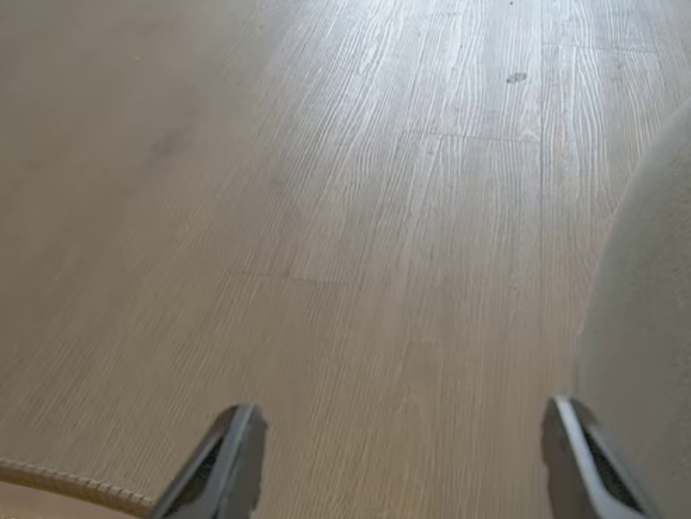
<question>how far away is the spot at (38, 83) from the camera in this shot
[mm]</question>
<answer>1022mm</answer>
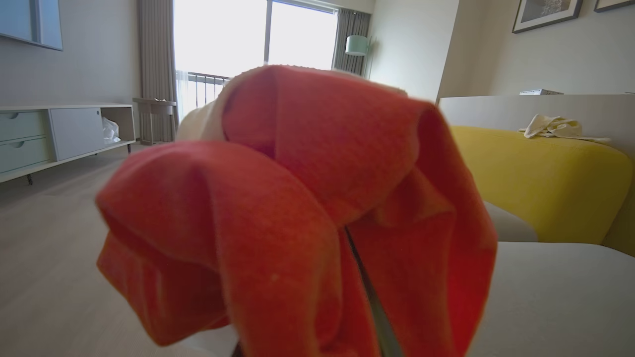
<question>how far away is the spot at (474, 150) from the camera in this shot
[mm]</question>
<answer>1185mm</answer>
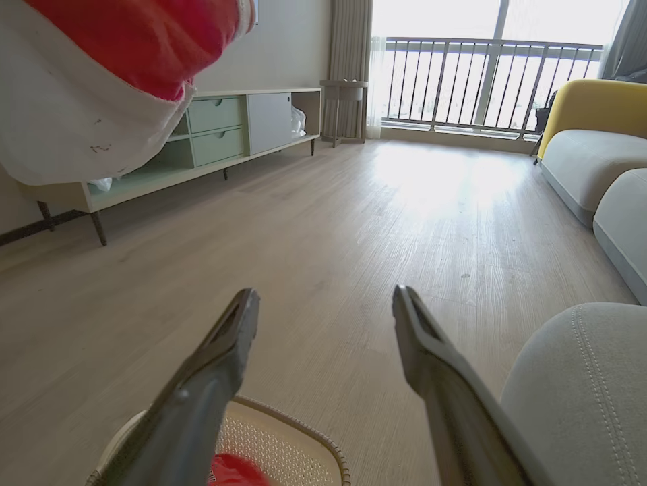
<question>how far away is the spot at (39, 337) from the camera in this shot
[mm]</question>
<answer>816mm</answer>
